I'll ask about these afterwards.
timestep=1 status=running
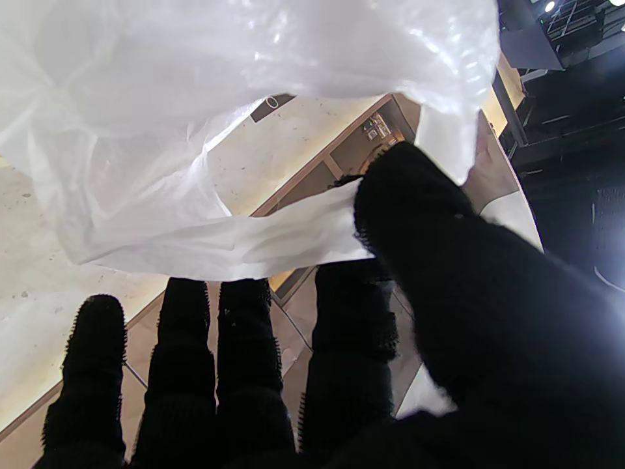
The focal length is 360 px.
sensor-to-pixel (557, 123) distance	3.6 m
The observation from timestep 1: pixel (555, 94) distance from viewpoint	3.7 m
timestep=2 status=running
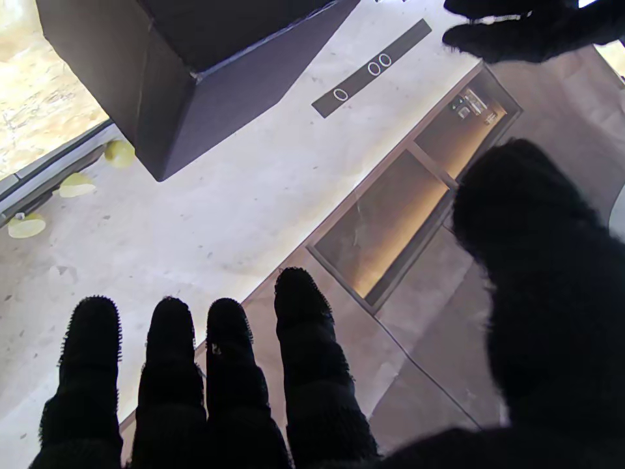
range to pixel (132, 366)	0.4 m
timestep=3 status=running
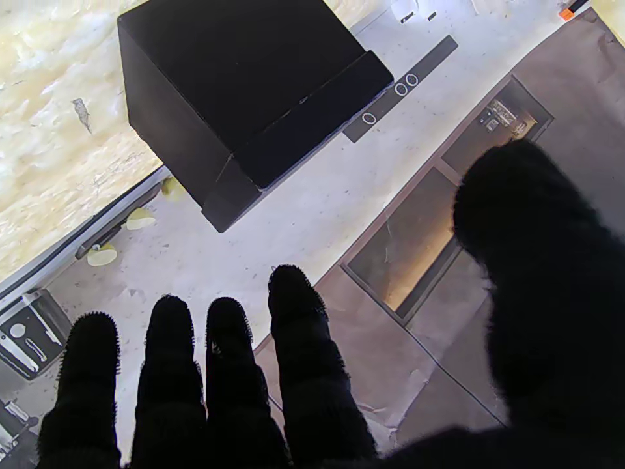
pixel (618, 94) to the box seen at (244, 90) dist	1.2 m
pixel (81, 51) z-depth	0.2 m
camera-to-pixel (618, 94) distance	1.0 m
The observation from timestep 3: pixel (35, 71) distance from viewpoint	0.2 m
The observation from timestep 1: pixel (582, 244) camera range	2.9 m
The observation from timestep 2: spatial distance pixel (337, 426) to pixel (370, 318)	0.5 m
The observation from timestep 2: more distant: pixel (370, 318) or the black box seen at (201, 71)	pixel (370, 318)
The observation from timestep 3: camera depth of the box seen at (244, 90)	0.2 m
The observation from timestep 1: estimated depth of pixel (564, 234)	3.1 m
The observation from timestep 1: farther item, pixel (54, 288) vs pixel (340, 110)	pixel (340, 110)
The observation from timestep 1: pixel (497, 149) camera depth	1.2 m
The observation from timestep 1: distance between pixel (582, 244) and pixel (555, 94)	1.6 m
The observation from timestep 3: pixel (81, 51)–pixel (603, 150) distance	1.2 m
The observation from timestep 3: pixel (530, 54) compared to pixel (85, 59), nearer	pixel (85, 59)
